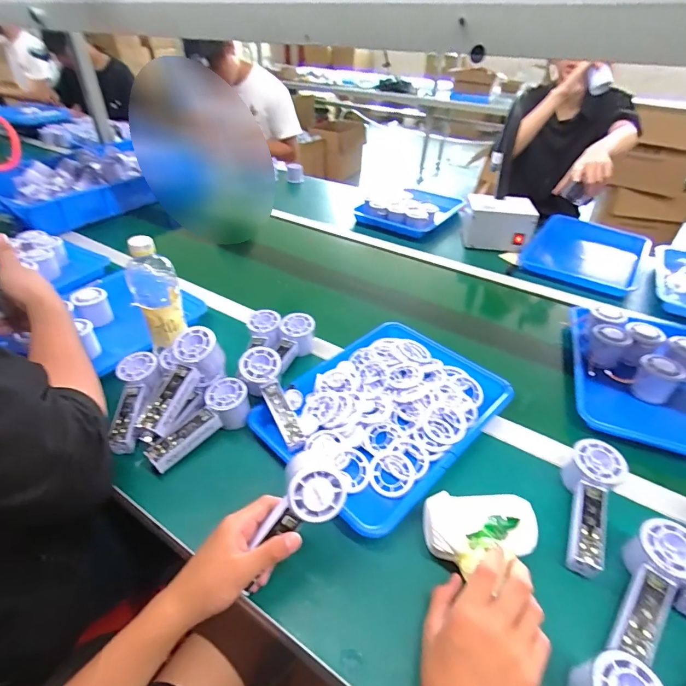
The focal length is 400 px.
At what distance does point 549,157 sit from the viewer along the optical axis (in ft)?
4.646

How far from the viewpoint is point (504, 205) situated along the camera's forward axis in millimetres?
1112

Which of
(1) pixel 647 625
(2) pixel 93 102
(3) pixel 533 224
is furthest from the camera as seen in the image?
(2) pixel 93 102

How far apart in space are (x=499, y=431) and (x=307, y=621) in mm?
360

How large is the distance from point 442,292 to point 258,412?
2.768 ft

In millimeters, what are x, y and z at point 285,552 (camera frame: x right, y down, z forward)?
(-56, 205, 394)

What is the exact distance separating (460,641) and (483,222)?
95.9 centimetres

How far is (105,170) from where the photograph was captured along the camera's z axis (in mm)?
1181

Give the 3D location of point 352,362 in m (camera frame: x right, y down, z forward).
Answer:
(0.015, 0.033, 0.669)

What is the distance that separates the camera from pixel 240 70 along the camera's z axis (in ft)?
4.516

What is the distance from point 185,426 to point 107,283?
1.444 feet

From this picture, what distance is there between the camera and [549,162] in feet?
4.666

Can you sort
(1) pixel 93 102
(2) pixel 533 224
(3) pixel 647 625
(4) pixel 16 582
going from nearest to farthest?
(3) pixel 647 625 < (4) pixel 16 582 < (2) pixel 533 224 < (1) pixel 93 102

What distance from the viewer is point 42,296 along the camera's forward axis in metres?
0.522

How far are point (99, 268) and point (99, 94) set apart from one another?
1.005m

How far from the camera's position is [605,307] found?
2.540 ft

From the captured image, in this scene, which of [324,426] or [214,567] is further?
[324,426]

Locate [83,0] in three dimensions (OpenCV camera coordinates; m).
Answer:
(-0.372, -0.493, 0.578)

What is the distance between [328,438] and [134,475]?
260mm

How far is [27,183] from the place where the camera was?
44.80 inches

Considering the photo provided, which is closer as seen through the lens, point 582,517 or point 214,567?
point 214,567

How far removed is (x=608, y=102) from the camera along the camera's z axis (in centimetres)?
130.7

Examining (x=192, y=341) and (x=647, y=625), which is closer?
(x=647, y=625)
